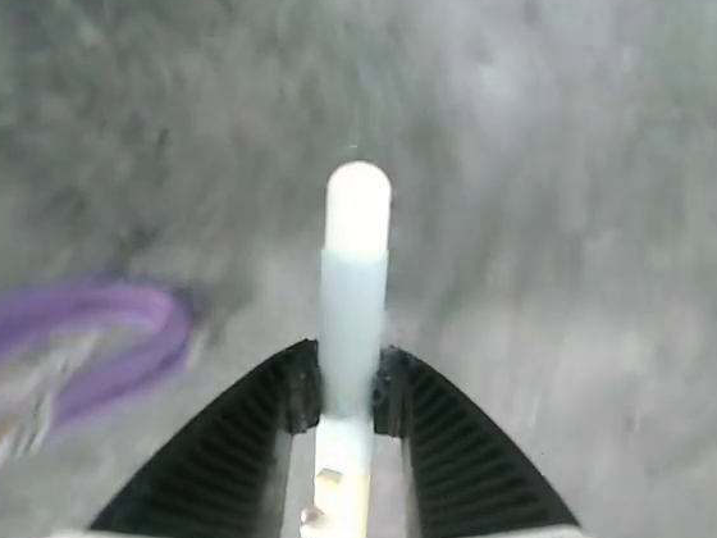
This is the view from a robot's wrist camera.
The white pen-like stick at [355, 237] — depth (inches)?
4.3
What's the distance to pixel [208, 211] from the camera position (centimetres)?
14.1
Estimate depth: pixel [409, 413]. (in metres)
0.113
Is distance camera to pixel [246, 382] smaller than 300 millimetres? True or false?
True.
